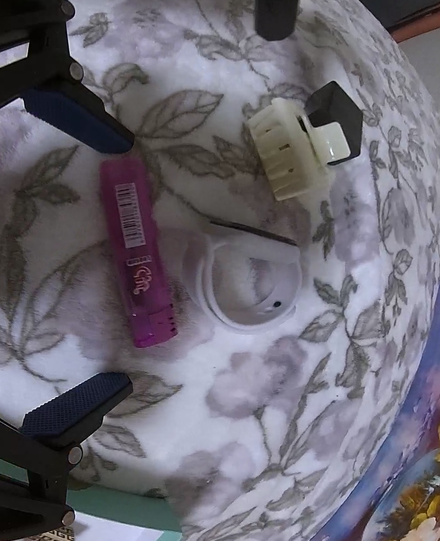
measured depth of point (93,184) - 10.2 cm.
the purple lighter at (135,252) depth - 10.3 cm.
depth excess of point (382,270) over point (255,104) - 6.0 cm.
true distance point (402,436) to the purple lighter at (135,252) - 36.9 cm.
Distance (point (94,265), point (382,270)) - 21.9 cm.
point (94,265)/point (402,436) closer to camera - Point (94,265).
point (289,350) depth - 15.1 cm.
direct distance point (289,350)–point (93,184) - 13.9 cm.
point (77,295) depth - 10.1 cm.
